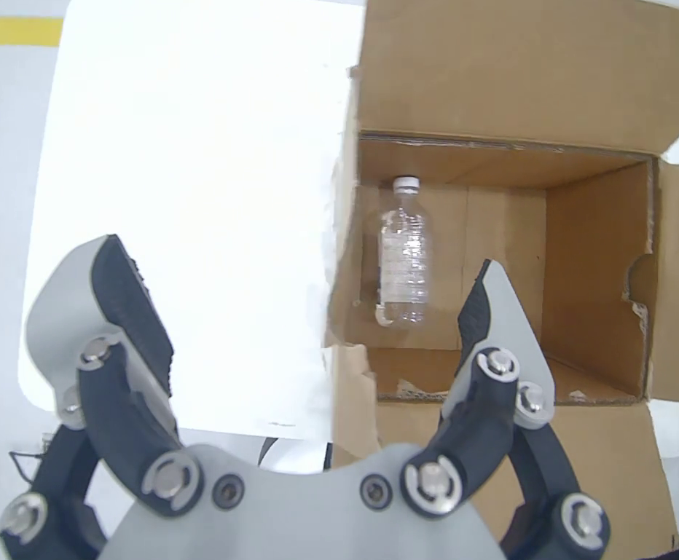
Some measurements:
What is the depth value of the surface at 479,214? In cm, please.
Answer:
about 47.6 cm
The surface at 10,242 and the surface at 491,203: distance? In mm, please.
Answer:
about 1318 mm
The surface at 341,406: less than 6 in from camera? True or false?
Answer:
false
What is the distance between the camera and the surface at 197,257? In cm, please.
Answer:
about 44.1 cm
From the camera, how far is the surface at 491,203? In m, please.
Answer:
about 0.477 m
